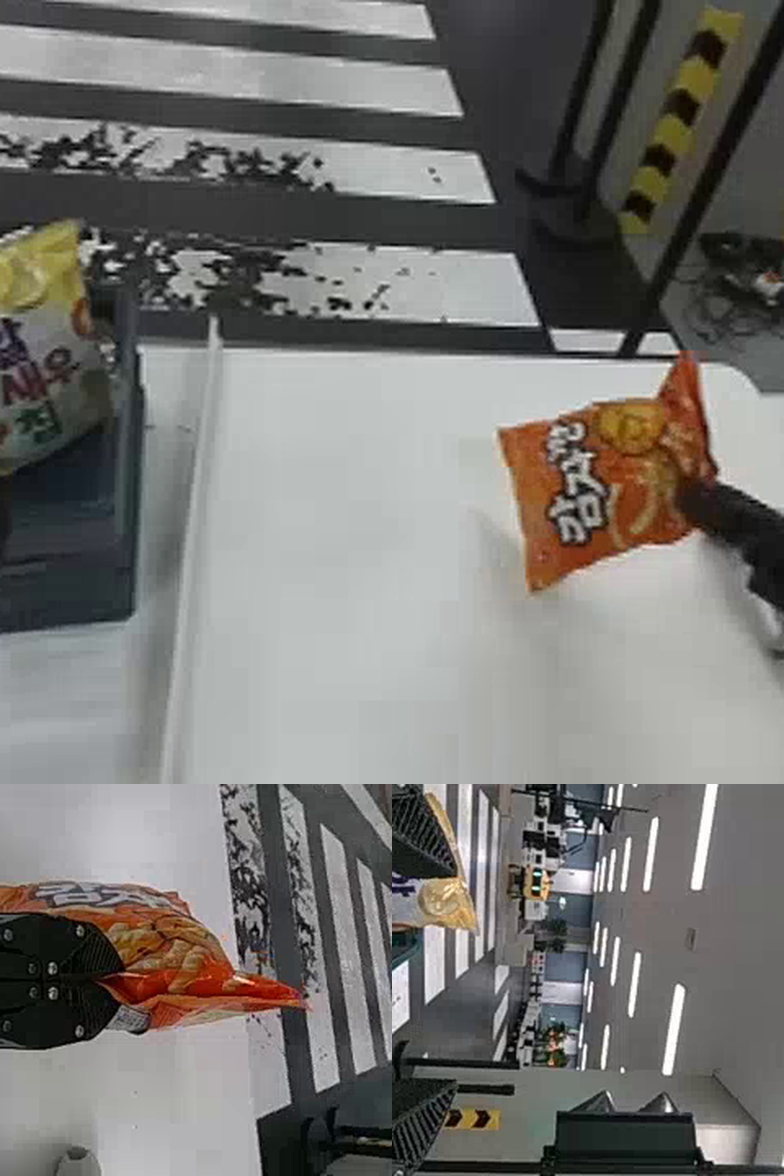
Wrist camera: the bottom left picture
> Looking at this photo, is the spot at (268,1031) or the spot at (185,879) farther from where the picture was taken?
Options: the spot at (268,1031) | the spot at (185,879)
the spot at (268,1031)
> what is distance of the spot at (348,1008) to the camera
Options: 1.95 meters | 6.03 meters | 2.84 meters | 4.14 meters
2.84 meters
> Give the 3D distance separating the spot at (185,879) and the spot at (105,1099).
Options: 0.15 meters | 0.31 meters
0.31 meters
